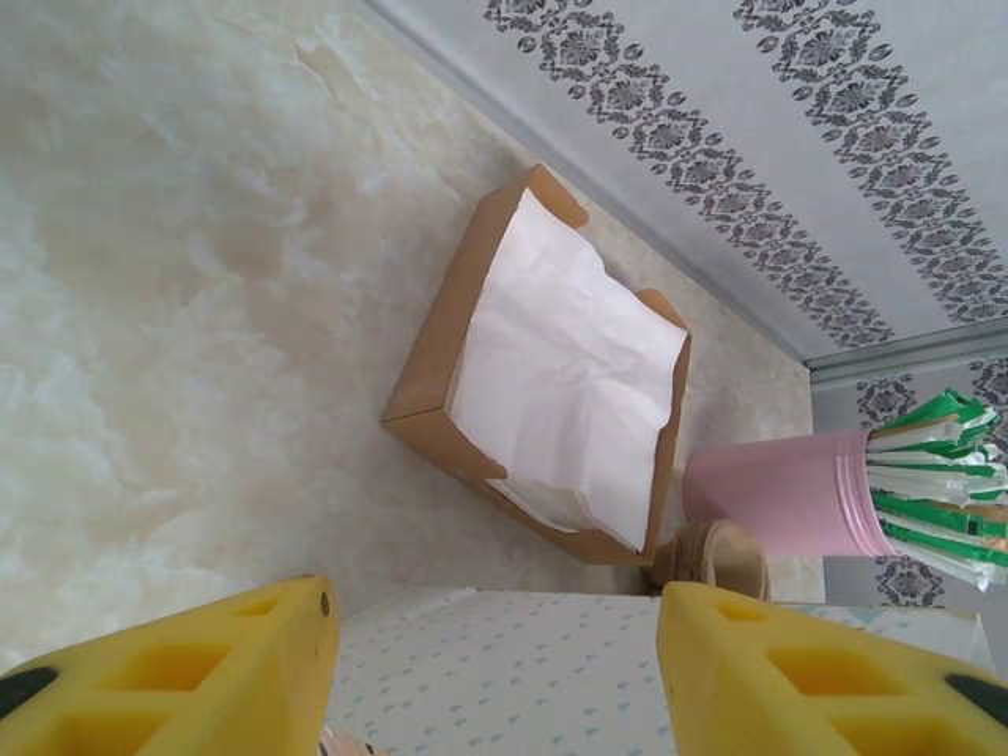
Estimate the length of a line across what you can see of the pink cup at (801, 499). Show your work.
Physical size ≈ 15.3 cm
Edges: (686, 510), (868, 493)
Size in the image = √((868 − 686)² + (510 − 493)²) = 183 px
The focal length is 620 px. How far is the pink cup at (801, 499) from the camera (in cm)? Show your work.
Depth = focal length × physical size / size in the image = 620 × 15.3 / 183 = 51.8 cm
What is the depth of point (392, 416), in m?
0.361
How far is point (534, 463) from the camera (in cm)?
38.2
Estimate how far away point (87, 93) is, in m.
0.292
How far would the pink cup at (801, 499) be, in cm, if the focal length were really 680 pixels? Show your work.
Depth = focal length × physical size / size in the image = 680 × 15.3 / 183 = 56.9 cm
